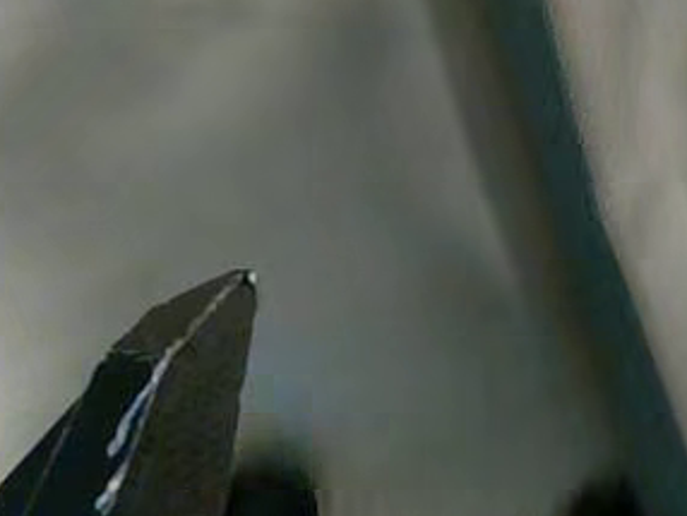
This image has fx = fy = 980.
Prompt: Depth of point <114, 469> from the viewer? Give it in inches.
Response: 3.2 in

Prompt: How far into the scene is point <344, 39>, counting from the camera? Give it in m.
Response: 0.777 m

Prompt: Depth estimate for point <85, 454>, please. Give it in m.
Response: 0.083 m

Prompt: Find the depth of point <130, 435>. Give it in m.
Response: 0.083 m

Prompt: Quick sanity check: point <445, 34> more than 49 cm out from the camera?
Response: Yes

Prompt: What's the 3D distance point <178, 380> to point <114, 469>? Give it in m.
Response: 0.010 m

